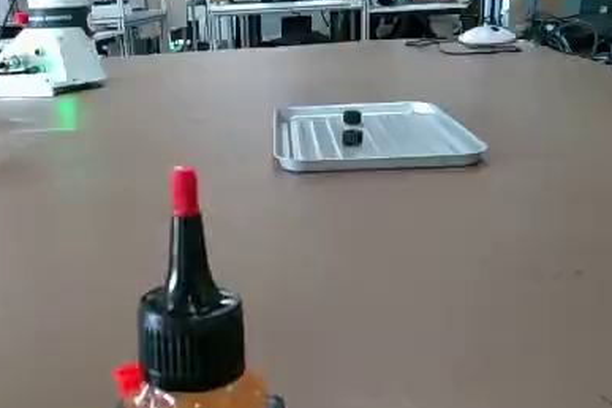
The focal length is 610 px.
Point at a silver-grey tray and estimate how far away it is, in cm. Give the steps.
Location: (407, 133)
Opposite edges: (273, 139), (471, 132)
Size in the image = sqrt((471 - 273)**2 + (139 - 132)**2) = 198 px
True size ~ 20.1 cm
Depth = focal length * true size / size in the image = 610 * 20.1 / 198 = 61.9 cm
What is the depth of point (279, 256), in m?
0.393
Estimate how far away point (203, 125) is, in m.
0.791
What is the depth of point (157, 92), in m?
1.080
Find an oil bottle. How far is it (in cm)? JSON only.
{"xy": [196, 405], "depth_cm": 11.6}
